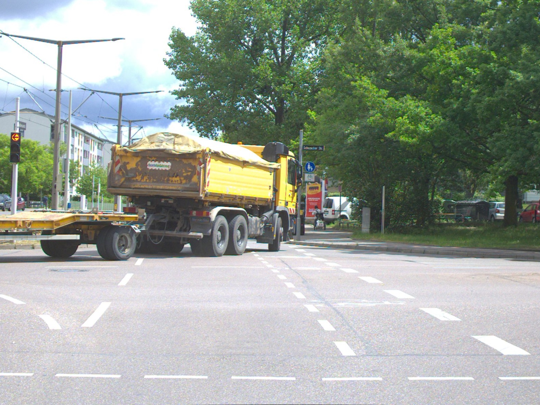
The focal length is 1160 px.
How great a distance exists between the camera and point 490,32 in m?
45.7

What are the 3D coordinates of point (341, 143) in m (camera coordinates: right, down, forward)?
(2.98, -2.44, 48.00)

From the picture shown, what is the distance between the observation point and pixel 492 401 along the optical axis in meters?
8.32

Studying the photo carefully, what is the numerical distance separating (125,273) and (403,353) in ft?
37.3

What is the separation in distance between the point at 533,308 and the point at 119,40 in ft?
157

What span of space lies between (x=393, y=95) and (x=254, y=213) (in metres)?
12.5

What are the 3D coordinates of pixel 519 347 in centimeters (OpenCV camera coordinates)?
(242, 140, 1122)

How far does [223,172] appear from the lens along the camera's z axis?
28757 mm

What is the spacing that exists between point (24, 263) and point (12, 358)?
1478 centimetres

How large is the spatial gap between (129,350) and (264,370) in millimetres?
1595

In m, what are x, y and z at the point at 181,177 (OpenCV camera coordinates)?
(-2.17, -0.60, 28.25)

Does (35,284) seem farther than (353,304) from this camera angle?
Yes

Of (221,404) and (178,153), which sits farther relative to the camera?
(178,153)

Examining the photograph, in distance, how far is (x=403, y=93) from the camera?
4785 cm

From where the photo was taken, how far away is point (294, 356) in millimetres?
10530

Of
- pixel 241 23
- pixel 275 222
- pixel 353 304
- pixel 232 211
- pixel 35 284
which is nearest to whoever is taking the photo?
pixel 353 304

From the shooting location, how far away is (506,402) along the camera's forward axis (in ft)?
26.9

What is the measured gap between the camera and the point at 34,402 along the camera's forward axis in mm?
8094

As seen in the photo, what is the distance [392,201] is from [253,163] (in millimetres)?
16043

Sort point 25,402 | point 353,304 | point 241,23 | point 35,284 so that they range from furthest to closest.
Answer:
point 241,23, point 35,284, point 353,304, point 25,402

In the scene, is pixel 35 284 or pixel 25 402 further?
pixel 35 284

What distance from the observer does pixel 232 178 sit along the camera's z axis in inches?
1152

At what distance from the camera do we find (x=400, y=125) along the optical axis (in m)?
42.9
